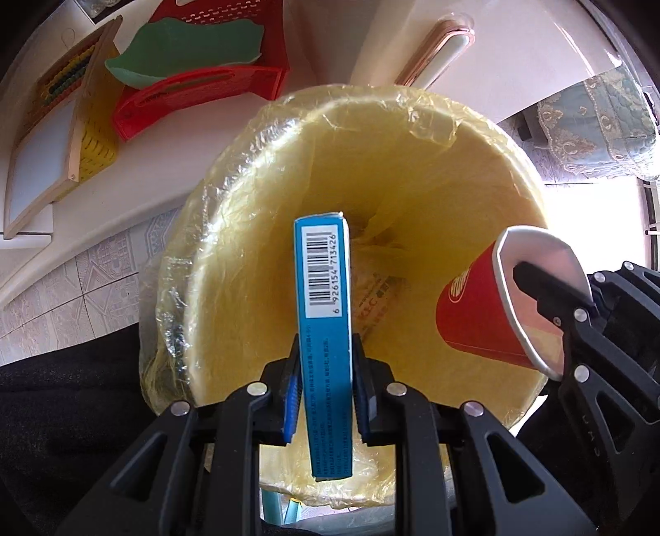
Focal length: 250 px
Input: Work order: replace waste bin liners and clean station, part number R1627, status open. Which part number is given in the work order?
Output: Part number R1627
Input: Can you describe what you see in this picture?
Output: Black grippers hold a narrow blue box and a paper cup over a round bin lined with a yellow plastic bag, with a red basket and other items on a white surface nearby.
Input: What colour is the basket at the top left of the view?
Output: The basket is red.
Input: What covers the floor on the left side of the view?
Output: The floor there is covered with patterned, light-coloured tiles.
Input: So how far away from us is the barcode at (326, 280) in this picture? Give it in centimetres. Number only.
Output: 8.7
